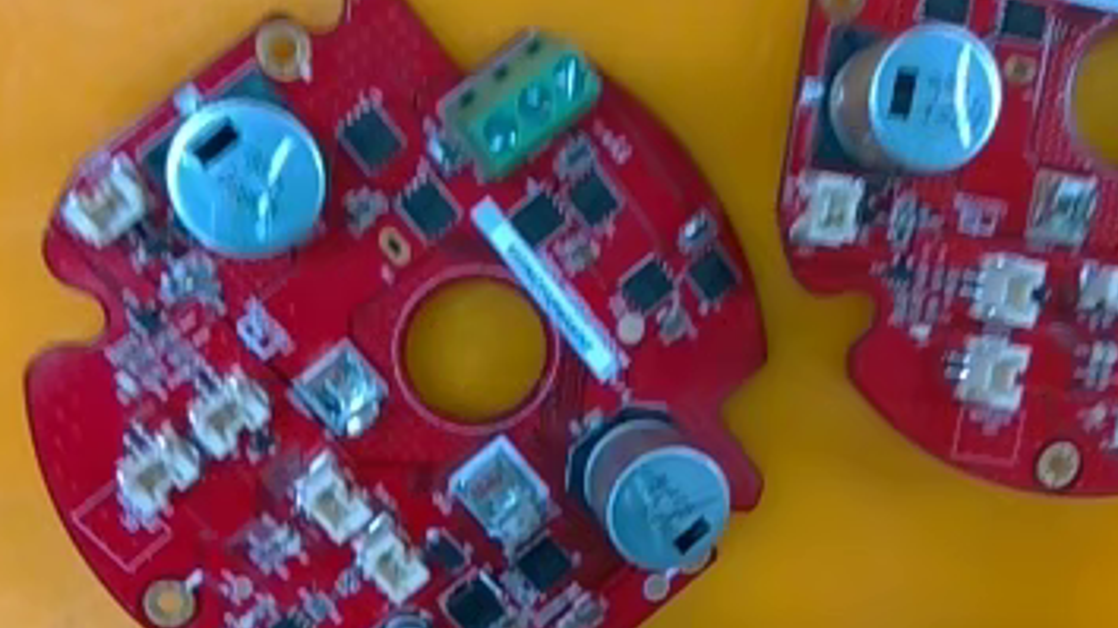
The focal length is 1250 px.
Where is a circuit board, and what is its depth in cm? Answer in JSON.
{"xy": [247, 440], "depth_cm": 15.1}
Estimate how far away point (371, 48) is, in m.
0.15
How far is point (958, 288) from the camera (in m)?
0.16
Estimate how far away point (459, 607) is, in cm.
16.3
